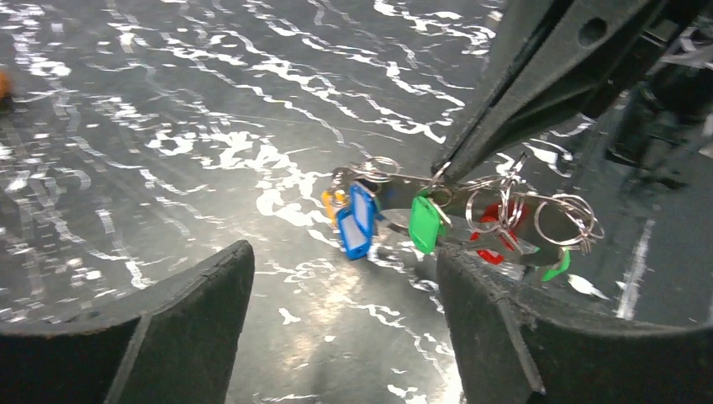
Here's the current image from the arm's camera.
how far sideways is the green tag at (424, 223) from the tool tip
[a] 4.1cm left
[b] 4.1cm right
b
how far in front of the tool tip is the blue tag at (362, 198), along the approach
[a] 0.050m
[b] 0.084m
a
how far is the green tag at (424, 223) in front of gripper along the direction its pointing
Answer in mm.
31mm.
